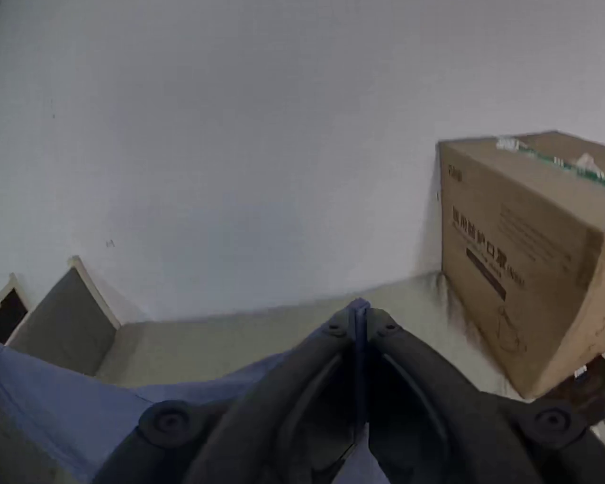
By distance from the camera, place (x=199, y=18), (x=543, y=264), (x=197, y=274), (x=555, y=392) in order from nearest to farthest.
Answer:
(x=543, y=264) → (x=555, y=392) → (x=199, y=18) → (x=197, y=274)

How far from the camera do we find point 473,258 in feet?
2.15

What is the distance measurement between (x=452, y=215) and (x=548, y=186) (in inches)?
15.44

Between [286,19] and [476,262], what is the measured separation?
851 mm

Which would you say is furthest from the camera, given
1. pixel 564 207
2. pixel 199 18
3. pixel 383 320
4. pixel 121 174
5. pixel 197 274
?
pixel 197 274

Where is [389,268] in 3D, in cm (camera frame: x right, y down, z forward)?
(30.9, 10.2, 93.8)

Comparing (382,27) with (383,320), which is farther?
(382,27)

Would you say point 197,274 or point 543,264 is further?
point 197,274

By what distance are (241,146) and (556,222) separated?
2.536 ft

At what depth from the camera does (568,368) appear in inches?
14.93

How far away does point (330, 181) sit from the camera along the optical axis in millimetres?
779

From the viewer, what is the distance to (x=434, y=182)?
0.77 meters

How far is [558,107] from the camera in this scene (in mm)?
561

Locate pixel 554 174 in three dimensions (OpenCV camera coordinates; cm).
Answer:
(52.5, -12.7, 38.0)

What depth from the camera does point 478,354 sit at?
60.4cm

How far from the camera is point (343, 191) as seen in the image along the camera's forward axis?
79.3cm

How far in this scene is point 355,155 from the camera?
735mm

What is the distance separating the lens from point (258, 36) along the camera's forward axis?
57.3 centimetres

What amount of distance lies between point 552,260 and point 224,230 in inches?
34.64

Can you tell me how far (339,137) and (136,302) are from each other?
1.10 meters

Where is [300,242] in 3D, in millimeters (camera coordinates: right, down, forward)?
(-7, 3, 888)

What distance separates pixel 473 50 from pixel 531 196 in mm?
523

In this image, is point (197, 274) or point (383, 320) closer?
point (383, 320)
